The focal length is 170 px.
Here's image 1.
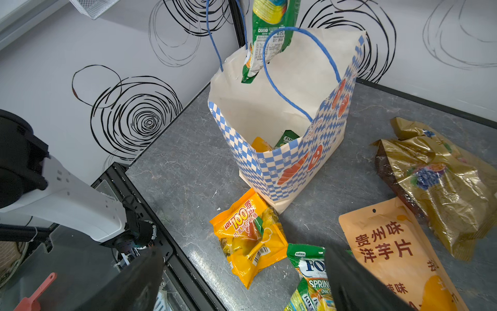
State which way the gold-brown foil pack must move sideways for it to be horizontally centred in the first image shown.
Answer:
left
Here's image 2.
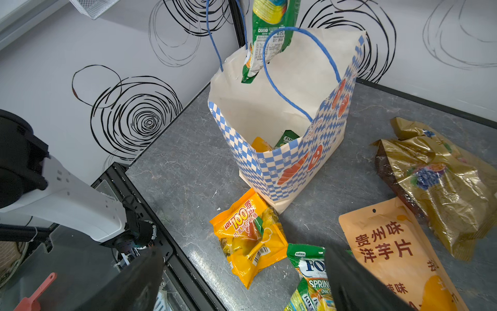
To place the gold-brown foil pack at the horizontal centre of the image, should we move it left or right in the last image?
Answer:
left
